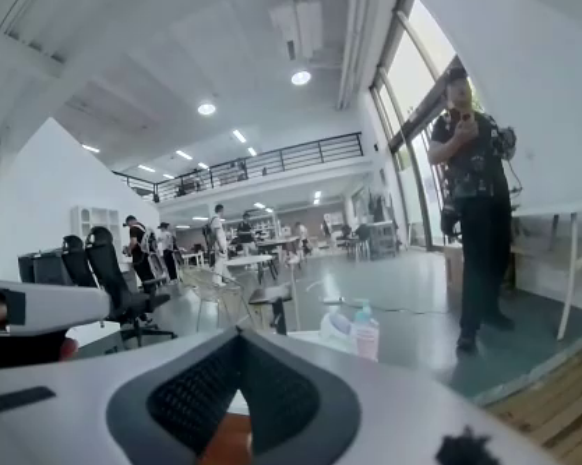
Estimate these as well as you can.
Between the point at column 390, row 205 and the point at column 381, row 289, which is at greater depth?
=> point at column 390, row 205
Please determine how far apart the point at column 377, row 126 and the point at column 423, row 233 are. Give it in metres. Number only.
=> 2.91
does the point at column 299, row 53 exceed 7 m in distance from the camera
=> no
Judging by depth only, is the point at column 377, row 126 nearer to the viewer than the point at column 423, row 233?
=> no
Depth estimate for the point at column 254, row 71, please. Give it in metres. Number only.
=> 4.83
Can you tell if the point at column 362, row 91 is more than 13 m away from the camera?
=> no
